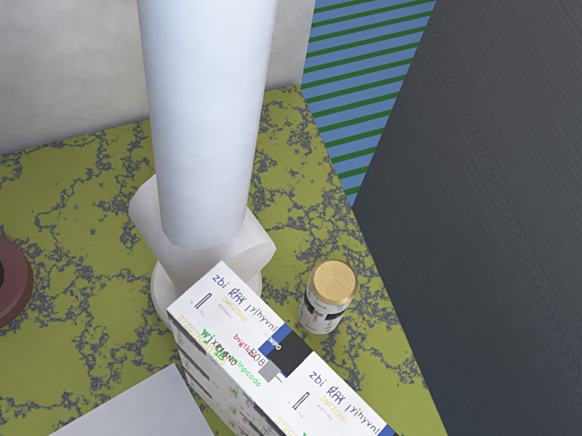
Question: In this picture, how far from the camera is the spot at (235, 434)?
Answer: Approx. 74.7 cm.

Question: Is the can at (327, 296) in excess of 31 cm from the lens?
Answer: Yes.

Question: Tell me by how much the spot at (417, 295) is farther from the camera than the spot at (337, 253).
Answer: Approx. 43.2 cm.

Question: Distance, the can at (327, 296) to the spot at (337, 295)?
Answer: Approx. 1.0 cm.

